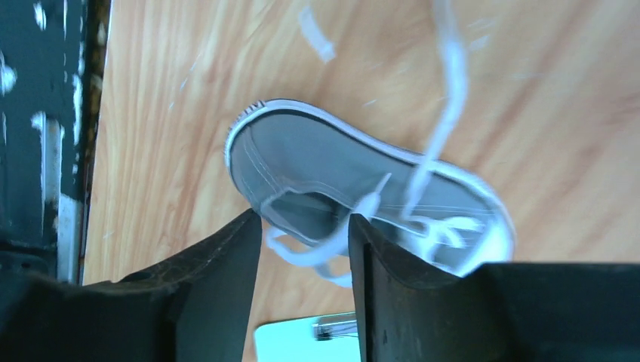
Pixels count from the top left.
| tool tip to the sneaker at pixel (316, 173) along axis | 5 cm |
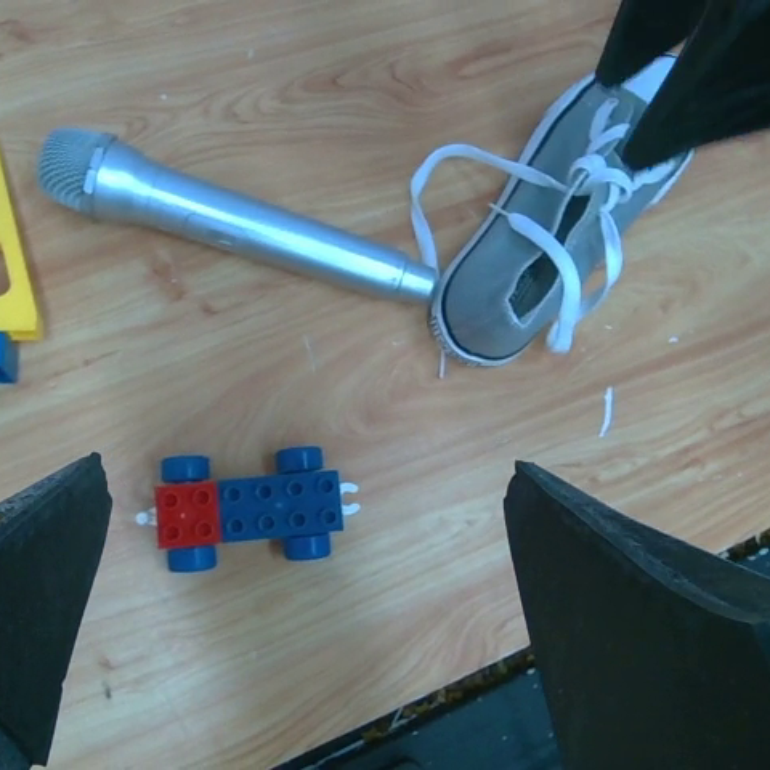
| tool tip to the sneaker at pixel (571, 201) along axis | 25 cm |
